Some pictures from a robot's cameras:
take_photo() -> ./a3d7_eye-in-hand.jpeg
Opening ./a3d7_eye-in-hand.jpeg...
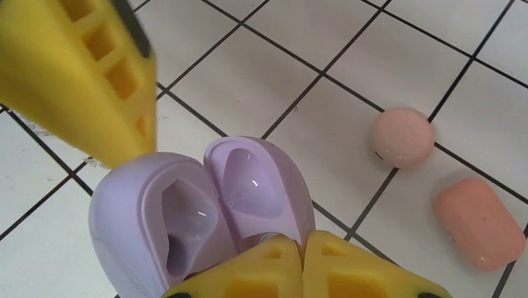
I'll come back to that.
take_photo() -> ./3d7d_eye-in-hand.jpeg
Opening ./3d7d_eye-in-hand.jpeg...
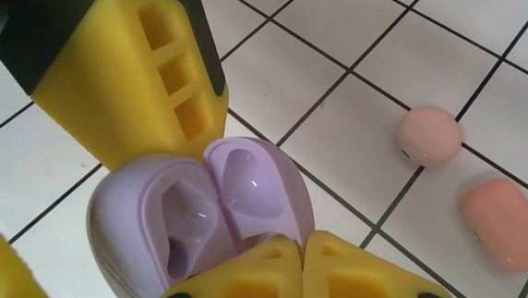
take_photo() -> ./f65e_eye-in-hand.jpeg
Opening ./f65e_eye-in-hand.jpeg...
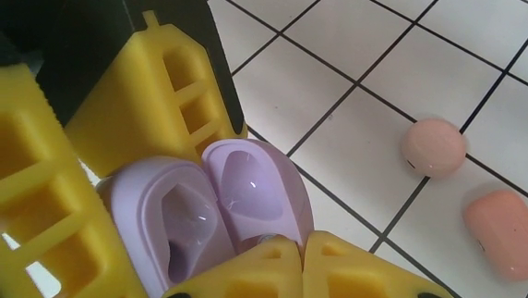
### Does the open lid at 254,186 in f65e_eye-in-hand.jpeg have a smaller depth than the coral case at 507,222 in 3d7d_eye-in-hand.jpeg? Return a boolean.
True

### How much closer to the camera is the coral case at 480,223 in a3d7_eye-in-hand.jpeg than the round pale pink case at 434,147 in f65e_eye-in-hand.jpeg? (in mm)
44 mm.

